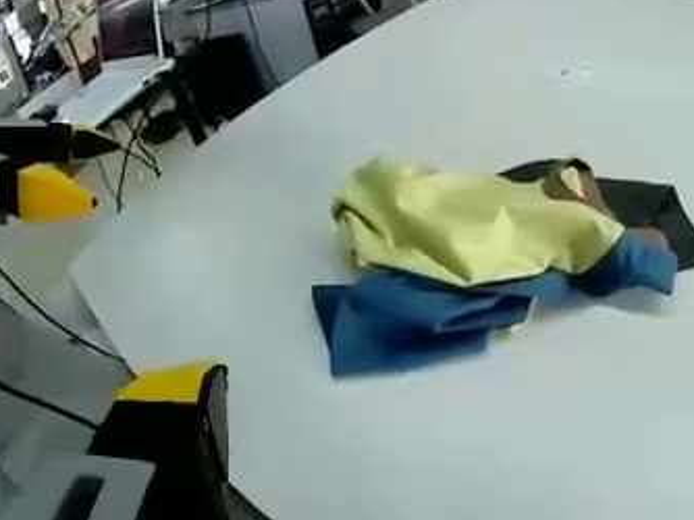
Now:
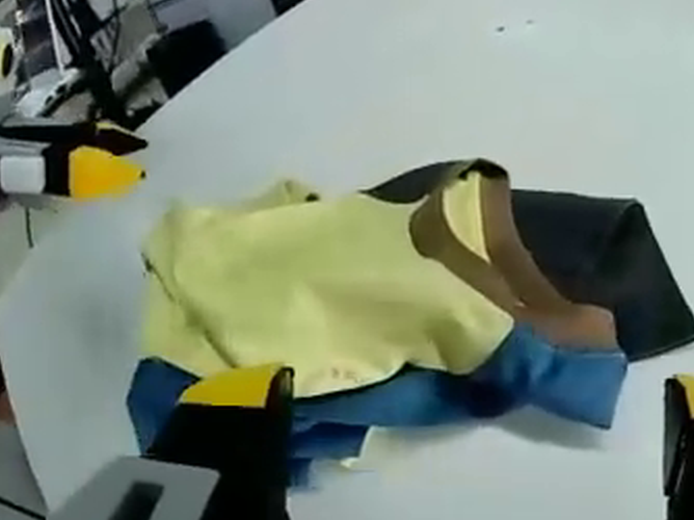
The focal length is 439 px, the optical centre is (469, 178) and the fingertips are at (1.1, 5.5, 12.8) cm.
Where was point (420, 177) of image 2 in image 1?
[533, 168]
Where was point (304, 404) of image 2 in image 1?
[493, 286]
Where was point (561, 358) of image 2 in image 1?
[647, 250]
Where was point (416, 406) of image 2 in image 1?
[556, 291]
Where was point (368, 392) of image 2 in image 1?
[530, 280]
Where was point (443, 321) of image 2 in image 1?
[583, 231]
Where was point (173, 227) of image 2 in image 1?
[379, 178]
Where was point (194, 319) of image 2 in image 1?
[408, 238]
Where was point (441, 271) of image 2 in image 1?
[578, 204]
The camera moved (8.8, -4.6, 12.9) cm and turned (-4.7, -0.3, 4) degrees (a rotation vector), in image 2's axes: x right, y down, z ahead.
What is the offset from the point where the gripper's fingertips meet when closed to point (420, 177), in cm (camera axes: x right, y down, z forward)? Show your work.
Match in image 1: (533, 168)
Lens distortion: small
Without the rotation = (533, 168) rotated by (4.7, 0.3, -4) degrees = (534, 127)
Parallax in x = 534 − 420 = 114 px
Pixels from centre = 534 − 469 = 65 px
Depth = (focal length × move right − pixels from centre × move ahead) ÷ parallax = (439 × 8.8 − 65 × 12.9) ÷ 114 = (3863.2 − 838.5) ÷ 114 = 3024.7 ÷ 114 = 26.5 cm
Right of the camera = (x − centre x) × depth ÷ focal length = (420 − 469) × 26.5 ÷ 439 = -3.0 cm
Down from the camera = (y − centre y) × depth ÷ focal length = (177 − 178) × 26.5 ÷ 439 = -0.1 cm
From the fingertips = (right, down, depth) − fingertips = (-3.0, -0.1, 26.5) − (1.1, 5.5, 12.8) = (-4.1, -5.6, 13.7) cm
Is that point where the fingertips would close? no
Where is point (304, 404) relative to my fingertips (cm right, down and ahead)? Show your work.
Match in image 1: (493, 286)
Lens distortion: too large to triangulate
Depth ≈ 15.3 cm
Right of the camera ≈ -6.7 cm
Down from the camera ≈ 9.2 cm
From the fingertips = (right, down, depth) − fingertips = (-6.7, 9.2, 15.3) − (1.1, 5.5, 12.8) = (-7.8, 3.7, 2.5) cm
Is that point where the fingertips would close? no
